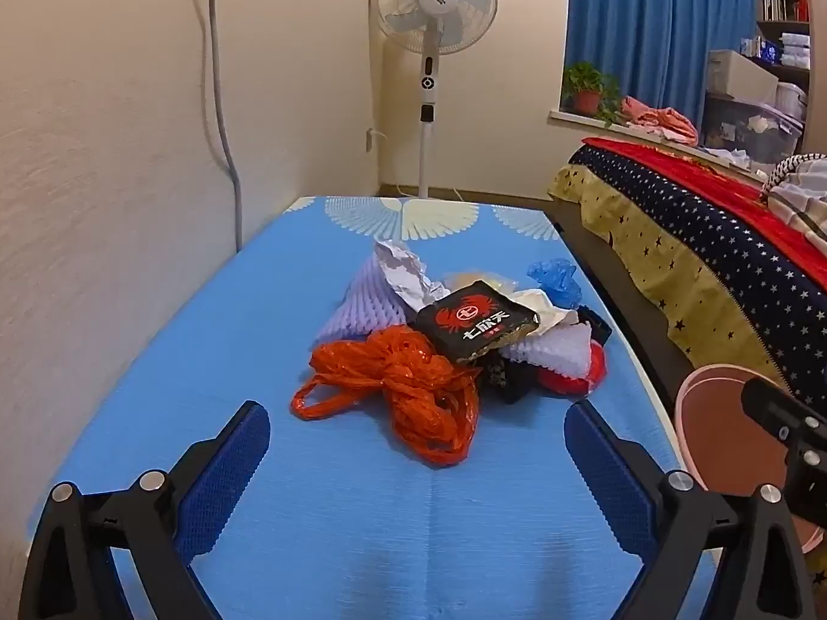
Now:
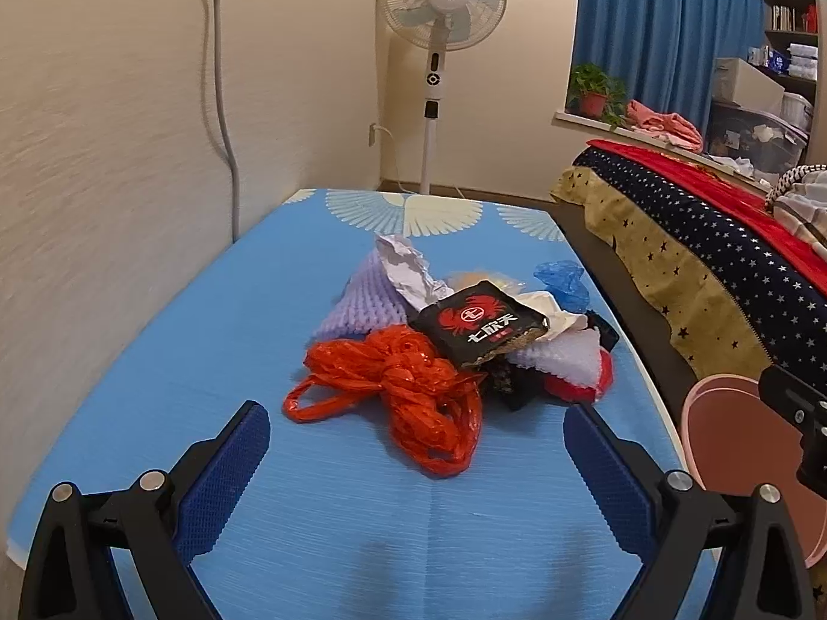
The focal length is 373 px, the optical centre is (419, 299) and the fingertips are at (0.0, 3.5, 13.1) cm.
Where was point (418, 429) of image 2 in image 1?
[418, 422]
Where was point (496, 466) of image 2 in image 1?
[492, 456]
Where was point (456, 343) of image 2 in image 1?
[451, 340]
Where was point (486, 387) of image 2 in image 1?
[483, 382]
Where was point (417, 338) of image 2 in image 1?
[415, 337]
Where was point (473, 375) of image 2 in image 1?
[469, 370]
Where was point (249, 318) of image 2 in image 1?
[254, 324]
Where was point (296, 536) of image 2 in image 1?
[299, 525]
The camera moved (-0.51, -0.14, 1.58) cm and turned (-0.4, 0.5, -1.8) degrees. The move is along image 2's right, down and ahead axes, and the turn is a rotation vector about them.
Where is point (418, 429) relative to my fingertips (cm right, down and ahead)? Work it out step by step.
Same point in image 1: (418, 422)
Lens distortion: too large to triangulate
Depth by eye: about 21.3 cm
Right of the camera: about -0.1 cm
Down from the camera: about 7.8 cm
From the fingertips = (right, down, depth) - fingertips = (-0.1, 7.8, 21.3) - (0.0, 3.5, 13.1) = (-0.1, 4.3, 8.2) cm
Would closing now pinch that exact spot? no
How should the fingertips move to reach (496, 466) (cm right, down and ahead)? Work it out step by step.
Same point in image 1: (492, 456)
Lens distortion: too large to triangulate
Depth by eye: about 21.9 cm
Right of the camera: about 5.0 cm
Down from the camera: about 10.8 cm
From the fingertips = (right, down, depth) - fingertips = (5.0, 10.8, 21.9) - (0.0, 3.5, 13.1) = (5.0, 7.3, 8.8) cm
Would closing now pinch that exact spot? no
